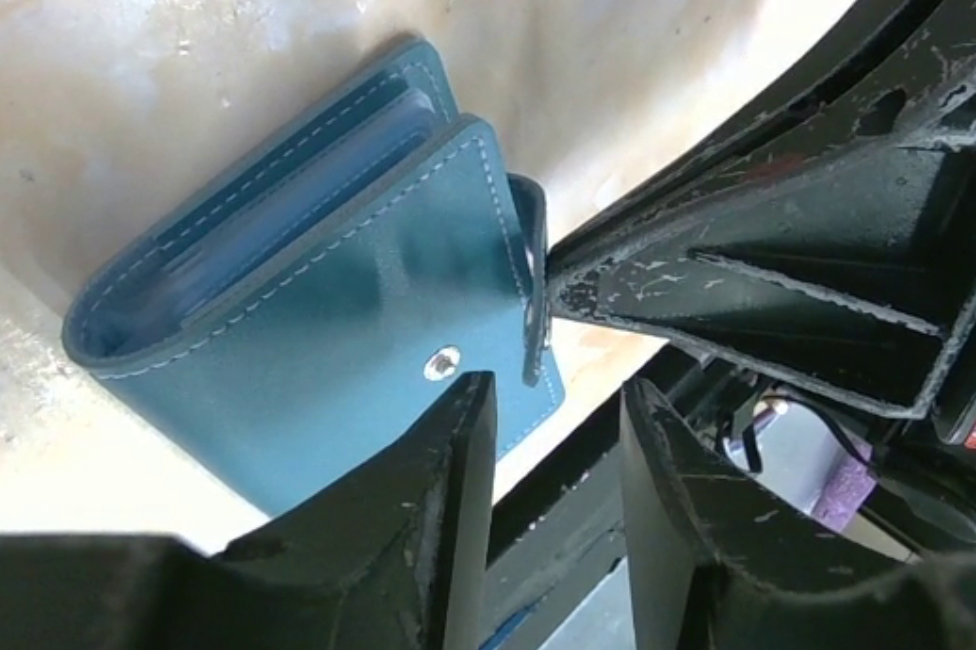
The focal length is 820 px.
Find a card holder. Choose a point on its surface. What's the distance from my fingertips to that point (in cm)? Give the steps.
Where the fingertips would meet: at (552, 400), depth ≈ 14.9 cm
Card holder: at (330, 285), depth ≈ 13.1 cm
Forward = object depth − fingertip depth = 13.1 − 14.9 = -1.8 cm
Right of the fingertips ≈ -3.6 cm
Down from the fingertips ≈ -2.1 cm
Distance = √(forward² + right² + down²) = √((-1.8)² + (-3.6)² + (-2.1)²) = 4.5 cm
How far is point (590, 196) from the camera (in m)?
0.22
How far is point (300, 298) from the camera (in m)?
0.13
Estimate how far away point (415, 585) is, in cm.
7.4
